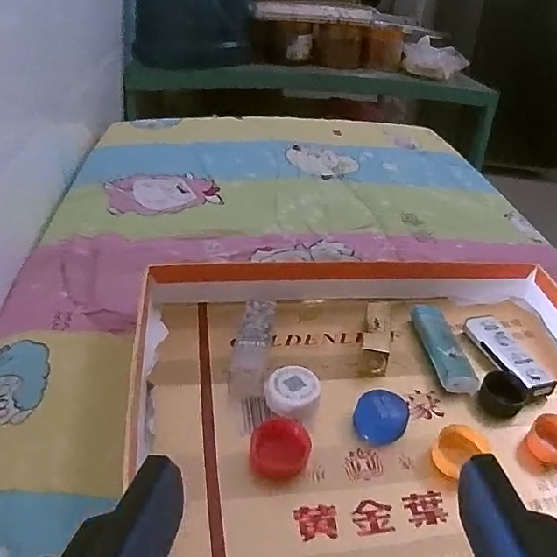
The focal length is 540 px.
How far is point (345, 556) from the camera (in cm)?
23.0
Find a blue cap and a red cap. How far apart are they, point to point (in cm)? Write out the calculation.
Blue cap: at (379, 415), depth ≈ 28.0 cm
Red cap: at (280, 447), depth ≈ 26.0 cm
Difference in the image plane ≈ 5.2 cm
Depth difference = 28.0 - 26.0 = 2.0 cm
Distance = √(difference in the image plane² + depth difference²) = √(5.2² + 2.0²) = 5.6 cm
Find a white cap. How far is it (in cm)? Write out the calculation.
Pixel: (292, 391)
Edges: (264, 391), (320, 391)
Size in pixels = 320 - 264 = 56 px
Actual size ≈ 3.0 cm
Distance = focal length × actual size / size in pixels = 540 × 3.0 / 56 = 28.9 cm
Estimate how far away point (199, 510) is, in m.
0.24
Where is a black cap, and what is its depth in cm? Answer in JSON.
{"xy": [503, 393], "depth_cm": 31.6}
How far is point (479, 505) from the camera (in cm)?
10.1
